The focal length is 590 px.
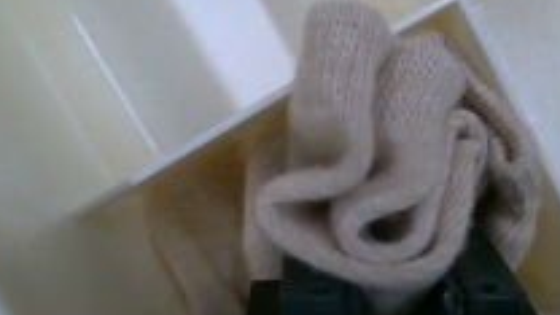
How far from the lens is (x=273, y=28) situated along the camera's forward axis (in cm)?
13.4

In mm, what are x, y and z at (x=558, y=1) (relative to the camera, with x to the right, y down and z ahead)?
(65, -37, 135)

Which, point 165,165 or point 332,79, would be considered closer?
point 332,79

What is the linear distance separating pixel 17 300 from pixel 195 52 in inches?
2.73

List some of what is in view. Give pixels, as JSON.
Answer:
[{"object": "rolled beige sock", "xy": [386, 154]}]

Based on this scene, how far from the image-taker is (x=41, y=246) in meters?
0.14

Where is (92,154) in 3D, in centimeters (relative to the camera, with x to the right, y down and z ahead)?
(-4.2, 0.0, 13.5)

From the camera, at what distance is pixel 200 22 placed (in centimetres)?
13.4

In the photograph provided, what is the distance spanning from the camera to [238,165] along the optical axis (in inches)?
5.22

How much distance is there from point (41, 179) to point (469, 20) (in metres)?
0.10

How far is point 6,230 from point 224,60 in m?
0.06

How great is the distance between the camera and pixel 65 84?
0.14 metres

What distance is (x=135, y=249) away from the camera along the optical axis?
0.14 metres

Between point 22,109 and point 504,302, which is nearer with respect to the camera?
point 504,302

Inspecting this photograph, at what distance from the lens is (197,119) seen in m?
0.14

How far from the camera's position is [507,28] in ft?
0.44

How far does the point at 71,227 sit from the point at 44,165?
1.5 cm
